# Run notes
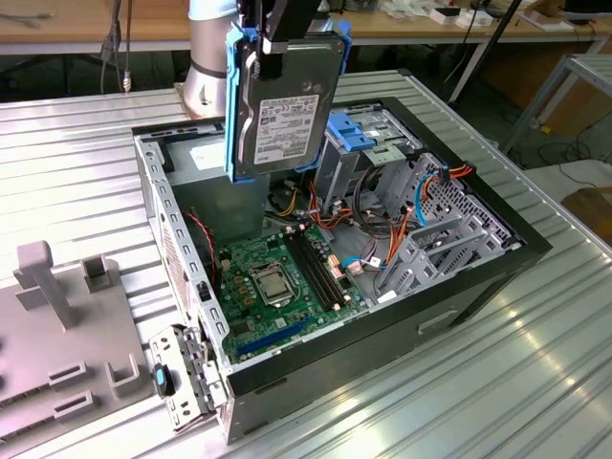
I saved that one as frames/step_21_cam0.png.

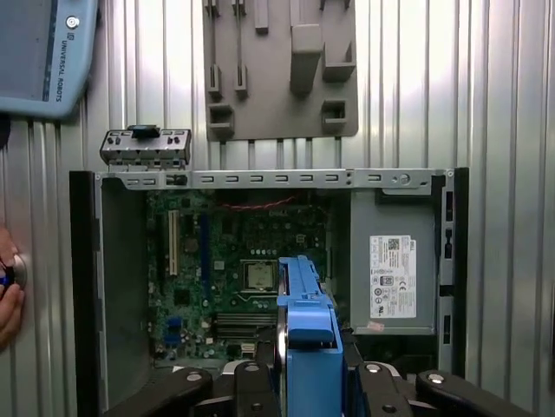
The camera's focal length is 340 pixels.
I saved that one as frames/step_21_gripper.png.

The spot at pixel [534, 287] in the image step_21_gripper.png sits 0.465 meters from the camera.
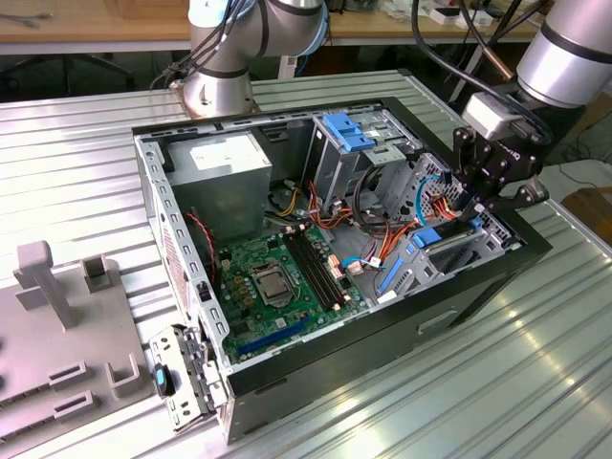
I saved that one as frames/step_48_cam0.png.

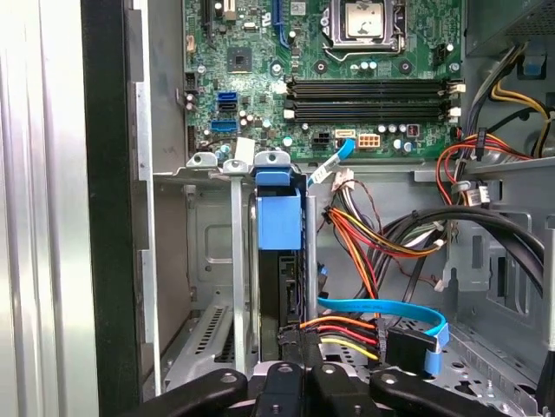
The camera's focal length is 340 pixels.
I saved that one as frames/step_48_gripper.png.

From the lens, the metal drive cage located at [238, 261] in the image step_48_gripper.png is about 0.176 meters away.
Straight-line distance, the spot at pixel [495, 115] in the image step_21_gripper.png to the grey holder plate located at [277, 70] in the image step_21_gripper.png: 0.301 meters.
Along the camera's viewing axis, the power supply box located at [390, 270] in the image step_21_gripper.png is 0.318 meters out.
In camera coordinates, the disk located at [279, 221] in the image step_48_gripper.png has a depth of 0.172 meters.
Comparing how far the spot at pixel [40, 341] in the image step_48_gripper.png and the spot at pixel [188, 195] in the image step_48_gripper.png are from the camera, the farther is the spot at pixel [188, 195] in the image step_48_gripper.png.
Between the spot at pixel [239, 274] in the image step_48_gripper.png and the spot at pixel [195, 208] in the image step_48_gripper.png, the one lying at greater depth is the spot at pixel [195, 208] in the image step_48_gripper.png.
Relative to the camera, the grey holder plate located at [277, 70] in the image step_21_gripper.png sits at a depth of 0.461 meters.
